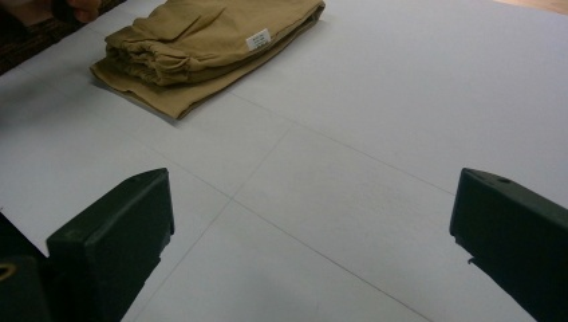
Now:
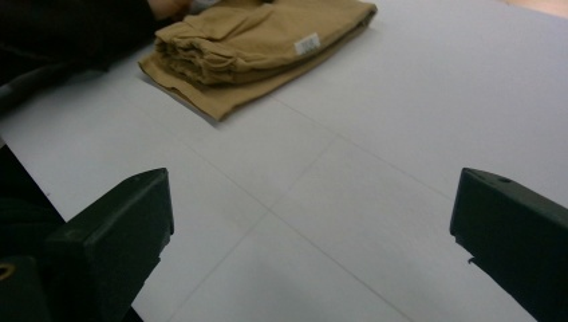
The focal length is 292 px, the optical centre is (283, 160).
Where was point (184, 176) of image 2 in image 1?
hidden
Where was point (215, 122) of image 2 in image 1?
[173, 121]
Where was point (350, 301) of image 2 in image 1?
[313, 275]
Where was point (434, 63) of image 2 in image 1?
[381, 49]
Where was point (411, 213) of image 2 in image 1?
[366, 189]
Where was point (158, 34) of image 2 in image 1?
[108, 39]
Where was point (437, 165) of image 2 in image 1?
[387, 142]
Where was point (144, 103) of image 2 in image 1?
[99, 109]
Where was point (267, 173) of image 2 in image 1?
[227, 165]
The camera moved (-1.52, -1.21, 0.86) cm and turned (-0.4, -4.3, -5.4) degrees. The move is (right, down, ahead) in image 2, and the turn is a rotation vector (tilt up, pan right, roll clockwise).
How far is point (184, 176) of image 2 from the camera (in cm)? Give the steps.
Same point in image 1: hidden, so can't triangulate
Depth by eye ~ 24.5 cm
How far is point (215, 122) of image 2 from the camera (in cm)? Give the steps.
Same point in image 1: (173, 121)
Lens distortion: small
Without the rotation = (173, 121) rotated by (0.4, 4.3, 5.4) degrees = (201, 111)
Disparity in x = 201 - 215 = -14 px
Pixels from centre = 201 - 283 = -82 px
Depth = (focal length * move right - pixels from centre * move ahead) / disparity = (292 * (-1.52) - (-82) * 0.86) / (-14) = (-443.84 - (-70.52)) / (-14) = -373.32 / (-14) = 26.7 cm
